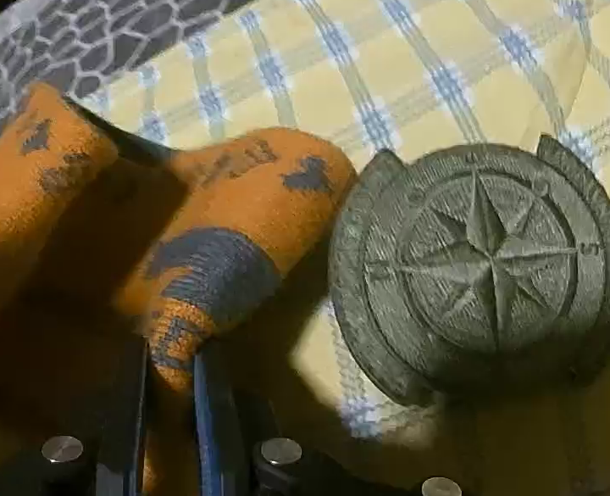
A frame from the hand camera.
(1) Let me know the depth of the surface at (169, 106). Measure in centimeters.
Solution: about 22.2 centimeters
(2) what is distance of the surface at (120, 391) to the camera
Measure in centimeters.
Solution: about 9.3 centimeters
(3) Seen from the camera, which is farther off, the surface at (294, 76) or the surface at (550, 110)?
Solution: the surface at (294, 76)
(4) Need to know the nearer one: the surface at (490, 424) or the surface at (251, 98).
Solution: the surface at (490, 424)
(5) I'd like the distance from the camera to the surface at (482, 179). Measure in centimeters.
Solution: about 14.9 centimeters
(6) How far does the surface at (251, 98) sit from the surface at (550, 110) (centimeters)?
Solution: about 11.7 centimeters
